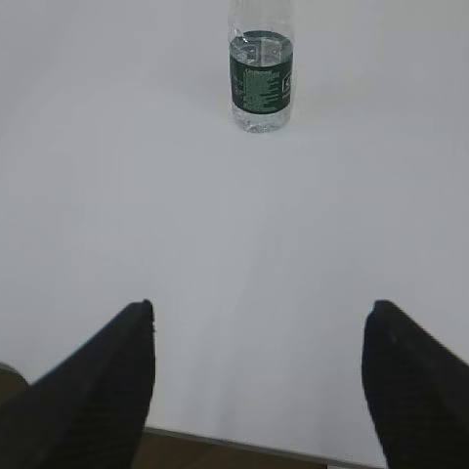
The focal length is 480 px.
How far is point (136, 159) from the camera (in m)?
0.46
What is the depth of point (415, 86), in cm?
53.8
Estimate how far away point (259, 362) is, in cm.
34.3
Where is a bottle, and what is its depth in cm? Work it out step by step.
Location: (260, 23)
Endpoints: (231, 66), (292, 66)
Span in pixels = 292 - 231 = 61 px
True span ~ 5.6 cm
Depth = focal length * true span / span in pixels = 480 * 5.6 / 61 = 44.1 cm
